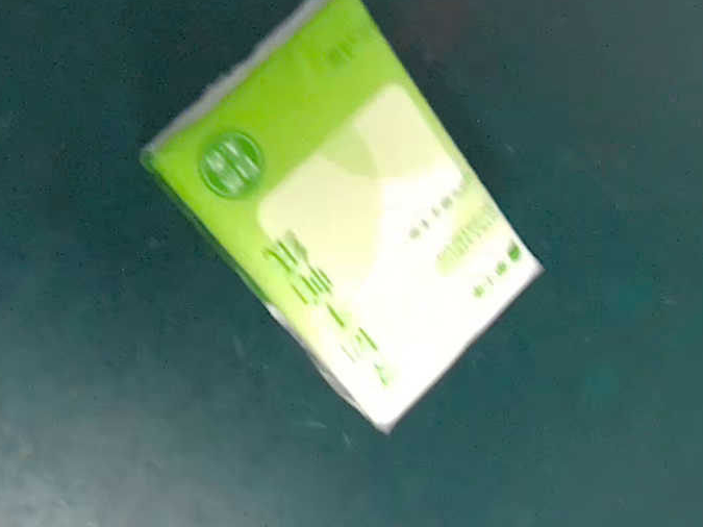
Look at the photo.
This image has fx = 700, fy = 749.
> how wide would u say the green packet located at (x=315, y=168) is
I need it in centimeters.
5.0 centimeters
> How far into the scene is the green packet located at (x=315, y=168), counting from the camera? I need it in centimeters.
13.9 centimeters
